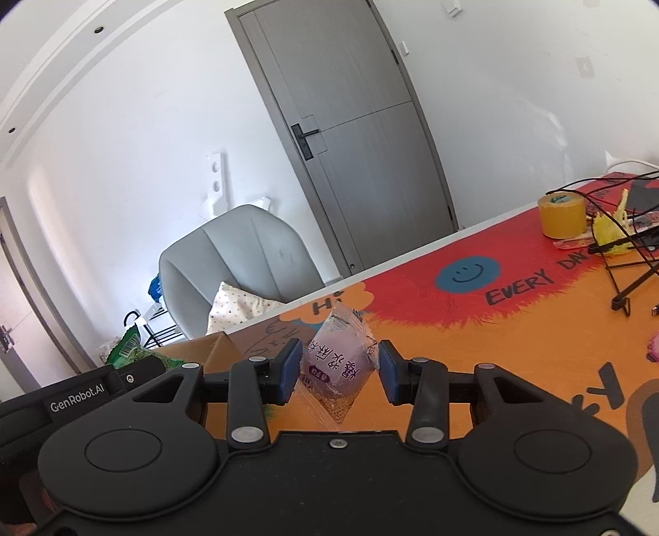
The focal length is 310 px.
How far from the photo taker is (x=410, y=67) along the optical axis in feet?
4.824

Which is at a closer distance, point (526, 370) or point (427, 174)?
point (526, 370)

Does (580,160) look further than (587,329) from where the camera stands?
Yes

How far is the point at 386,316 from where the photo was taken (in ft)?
1.288

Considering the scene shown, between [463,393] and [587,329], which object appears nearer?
[463,393]

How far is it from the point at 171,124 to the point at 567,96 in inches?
78.36

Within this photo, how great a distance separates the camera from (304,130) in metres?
1.665

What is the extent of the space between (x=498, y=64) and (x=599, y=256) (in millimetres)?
857

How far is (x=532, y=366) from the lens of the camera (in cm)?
22.8

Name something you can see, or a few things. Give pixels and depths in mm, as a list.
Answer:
- colourful tabletop (472,329): 306 mm
- purple snack packet (340,362): 126 mm

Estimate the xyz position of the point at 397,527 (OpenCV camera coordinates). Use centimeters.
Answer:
(0.9, 3.8, 3.4)

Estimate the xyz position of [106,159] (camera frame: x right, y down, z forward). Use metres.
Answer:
(-1.605, -0.775, 1.572)

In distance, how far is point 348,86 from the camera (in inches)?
62.26

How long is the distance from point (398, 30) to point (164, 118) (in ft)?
4.917

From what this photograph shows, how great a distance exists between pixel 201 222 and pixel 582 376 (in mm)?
1999

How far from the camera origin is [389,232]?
6.417 feet

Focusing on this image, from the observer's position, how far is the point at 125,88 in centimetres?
140.3

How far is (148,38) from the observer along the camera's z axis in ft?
4.218
